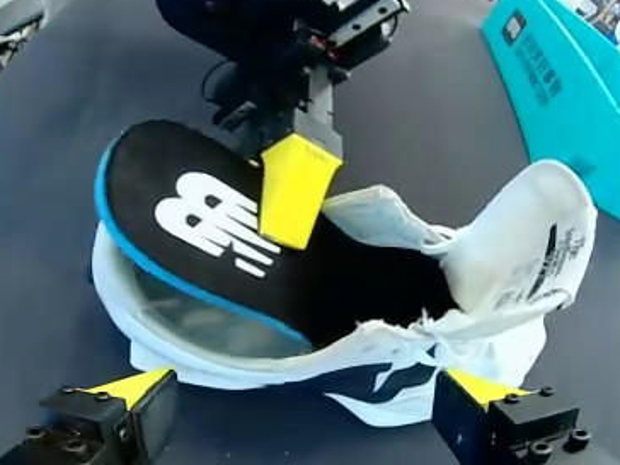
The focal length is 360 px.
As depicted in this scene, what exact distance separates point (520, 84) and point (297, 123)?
440mm

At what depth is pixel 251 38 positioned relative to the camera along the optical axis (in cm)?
16.5

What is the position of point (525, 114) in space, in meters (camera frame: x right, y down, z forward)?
(0.284, -0.157, 0.395)

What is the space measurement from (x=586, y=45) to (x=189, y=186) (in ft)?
2.586

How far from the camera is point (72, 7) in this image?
33.5 centimetres

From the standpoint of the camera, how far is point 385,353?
13.5 cm

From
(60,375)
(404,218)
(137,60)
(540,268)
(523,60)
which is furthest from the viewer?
(523,60)

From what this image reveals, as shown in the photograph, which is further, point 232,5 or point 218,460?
point 218,460

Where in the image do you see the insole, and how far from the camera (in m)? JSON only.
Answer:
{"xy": [186, 222], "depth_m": 0.108}

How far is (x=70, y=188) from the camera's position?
0.233 m

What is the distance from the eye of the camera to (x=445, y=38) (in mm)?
467

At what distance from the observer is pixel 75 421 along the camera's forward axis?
0.059 metres

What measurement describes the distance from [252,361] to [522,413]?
0.323ft

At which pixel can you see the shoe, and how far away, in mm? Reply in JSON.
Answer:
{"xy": [489, 259], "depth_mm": 139}

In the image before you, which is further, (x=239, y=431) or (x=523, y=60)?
(x=523, y=60)

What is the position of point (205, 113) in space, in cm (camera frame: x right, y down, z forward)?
(-9.1, -10.5, 29.2)

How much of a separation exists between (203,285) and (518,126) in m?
0.459

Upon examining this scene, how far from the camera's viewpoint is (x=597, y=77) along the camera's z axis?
0.267 m

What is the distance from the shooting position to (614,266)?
345 mm
